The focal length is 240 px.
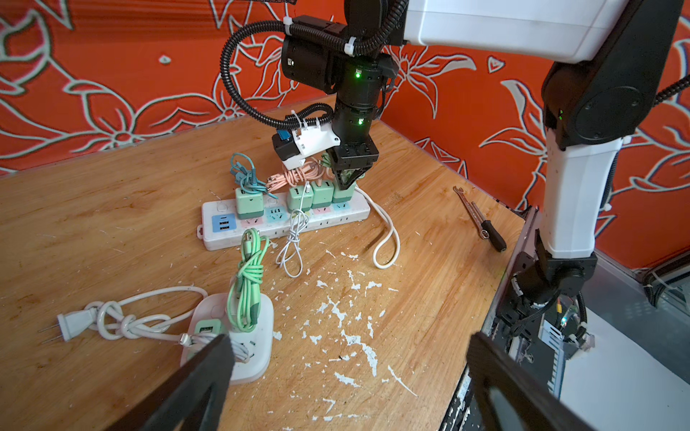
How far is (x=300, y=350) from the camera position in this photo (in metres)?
0.336

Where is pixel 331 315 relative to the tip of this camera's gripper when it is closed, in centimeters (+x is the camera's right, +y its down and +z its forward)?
(-2.9, 10.6, 28.2)

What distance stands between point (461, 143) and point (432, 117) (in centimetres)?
12.2

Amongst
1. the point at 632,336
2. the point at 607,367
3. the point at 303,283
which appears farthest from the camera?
the point at 632,336

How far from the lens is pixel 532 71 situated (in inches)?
23.05

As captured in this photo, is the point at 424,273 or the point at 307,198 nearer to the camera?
the point at 307,198

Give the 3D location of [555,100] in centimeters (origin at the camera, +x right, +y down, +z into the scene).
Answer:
(23.9, -11.6, 28.2)

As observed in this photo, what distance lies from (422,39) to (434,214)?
1.294 feet

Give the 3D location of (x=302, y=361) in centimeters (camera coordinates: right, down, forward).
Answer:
(-6.5, 19.6, 32.8)

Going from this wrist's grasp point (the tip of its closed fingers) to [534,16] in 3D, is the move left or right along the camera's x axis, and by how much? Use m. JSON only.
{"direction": "right", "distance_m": 0.171}

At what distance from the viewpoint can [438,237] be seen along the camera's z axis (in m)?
0.535

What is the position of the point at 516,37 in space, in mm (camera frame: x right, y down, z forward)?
(162, -155, 237)

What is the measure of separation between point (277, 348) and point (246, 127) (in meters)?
0.511

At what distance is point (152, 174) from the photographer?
0.467 m

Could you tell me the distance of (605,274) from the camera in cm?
59.0

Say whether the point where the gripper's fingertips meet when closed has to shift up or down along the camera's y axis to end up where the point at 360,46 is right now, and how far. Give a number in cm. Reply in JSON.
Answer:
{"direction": "up", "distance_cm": 21.1}

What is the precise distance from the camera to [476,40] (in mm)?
246

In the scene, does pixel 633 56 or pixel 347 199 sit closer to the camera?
pixel 633 56

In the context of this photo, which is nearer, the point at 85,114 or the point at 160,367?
the point at 160,367

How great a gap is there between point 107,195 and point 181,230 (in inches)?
5.67

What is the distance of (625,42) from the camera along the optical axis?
209mm

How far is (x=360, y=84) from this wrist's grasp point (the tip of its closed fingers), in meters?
0.278

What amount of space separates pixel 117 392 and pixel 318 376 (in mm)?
224

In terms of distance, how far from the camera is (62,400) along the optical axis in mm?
256

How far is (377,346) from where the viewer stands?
36.1cm

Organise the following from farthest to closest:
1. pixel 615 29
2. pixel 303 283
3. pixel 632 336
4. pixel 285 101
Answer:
pixel 285 101 > pixel 632 336 > pixel 303 283 > pixel 615 29

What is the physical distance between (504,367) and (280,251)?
0.393 meters
